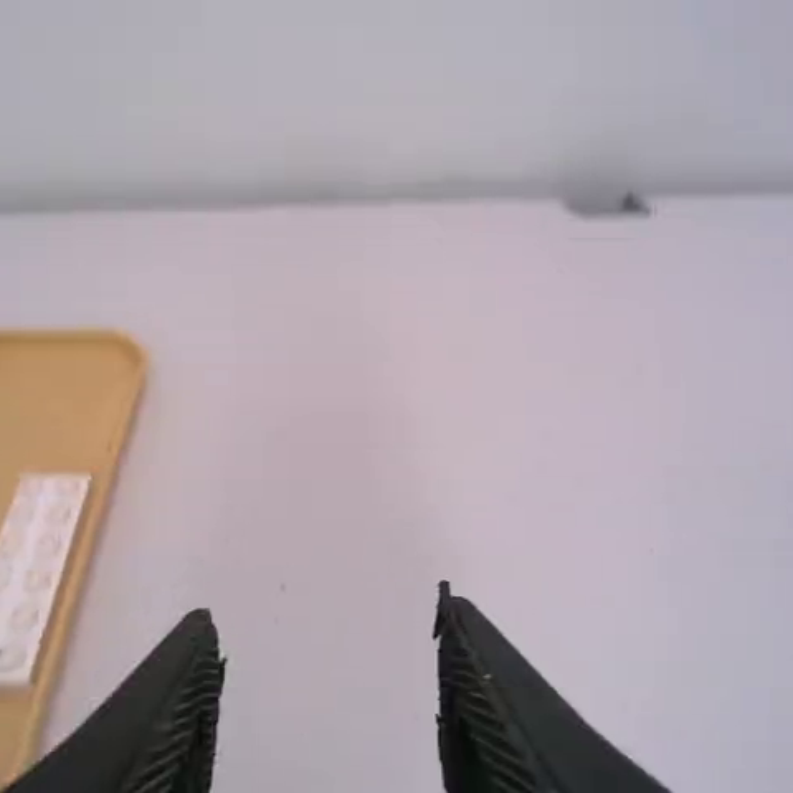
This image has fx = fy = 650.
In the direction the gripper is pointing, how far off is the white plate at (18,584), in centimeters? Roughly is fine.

13 cm

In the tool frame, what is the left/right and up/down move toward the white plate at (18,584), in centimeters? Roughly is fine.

left: 12 cm, down: 10 cm

